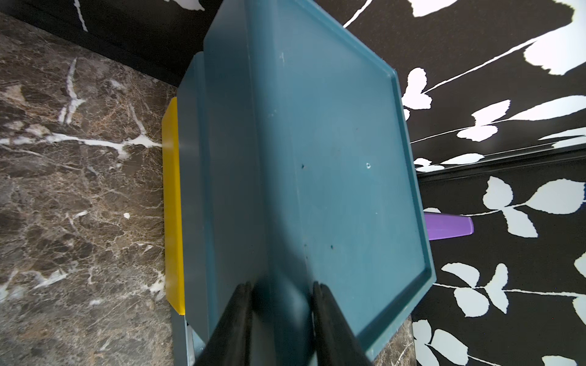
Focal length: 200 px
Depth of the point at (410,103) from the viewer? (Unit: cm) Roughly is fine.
37 centimeters.

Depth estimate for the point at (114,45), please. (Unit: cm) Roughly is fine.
25 centimeters.

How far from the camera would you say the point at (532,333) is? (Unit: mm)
516 millimeters.

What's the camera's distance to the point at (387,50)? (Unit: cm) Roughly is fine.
27 centimeters.

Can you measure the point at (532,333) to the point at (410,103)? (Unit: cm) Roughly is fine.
65 centimeters.

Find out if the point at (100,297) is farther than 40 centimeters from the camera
No.

